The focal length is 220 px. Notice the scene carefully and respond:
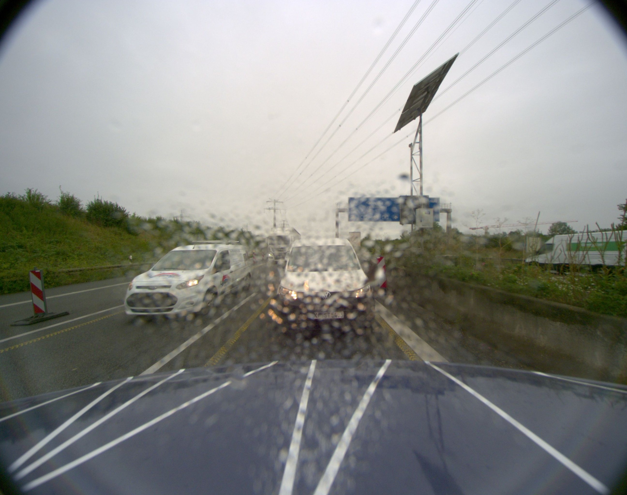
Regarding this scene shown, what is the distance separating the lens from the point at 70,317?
5946 millimetres

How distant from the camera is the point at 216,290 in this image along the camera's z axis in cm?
580

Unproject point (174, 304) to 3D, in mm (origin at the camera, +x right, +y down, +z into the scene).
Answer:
(-2950, 1140, 4640)

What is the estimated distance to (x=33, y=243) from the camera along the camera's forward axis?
1497cm

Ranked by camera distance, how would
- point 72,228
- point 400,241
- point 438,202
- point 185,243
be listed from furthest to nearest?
point 400,241
point 438,202
point 185,243
point 72,228

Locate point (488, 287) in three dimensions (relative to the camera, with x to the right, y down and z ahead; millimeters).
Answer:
(3345, 722, 4227)

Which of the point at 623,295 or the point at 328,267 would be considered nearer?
the point at 623,295

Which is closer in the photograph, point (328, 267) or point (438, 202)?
point (328, 267)

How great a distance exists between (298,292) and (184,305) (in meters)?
2.74

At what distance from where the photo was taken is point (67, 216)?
70.2 ft

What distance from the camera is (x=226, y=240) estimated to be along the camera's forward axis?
4549cm

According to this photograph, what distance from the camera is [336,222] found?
39233mm

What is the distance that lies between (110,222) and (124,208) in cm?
223

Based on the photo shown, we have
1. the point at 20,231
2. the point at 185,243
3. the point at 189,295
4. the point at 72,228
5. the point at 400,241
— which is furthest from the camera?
the point at 400,241

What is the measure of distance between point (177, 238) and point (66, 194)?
1277cm

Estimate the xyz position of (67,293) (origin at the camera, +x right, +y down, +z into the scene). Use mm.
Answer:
(-10491, 1826, 9334)

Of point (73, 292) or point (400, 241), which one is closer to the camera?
point (73, 292)

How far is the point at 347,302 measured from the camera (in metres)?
3.51

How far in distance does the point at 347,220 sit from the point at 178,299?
35592mm

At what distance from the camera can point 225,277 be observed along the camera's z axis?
645cm

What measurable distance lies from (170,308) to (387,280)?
711cm

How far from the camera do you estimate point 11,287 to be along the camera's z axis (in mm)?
9131

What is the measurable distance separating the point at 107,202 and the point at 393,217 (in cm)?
3969
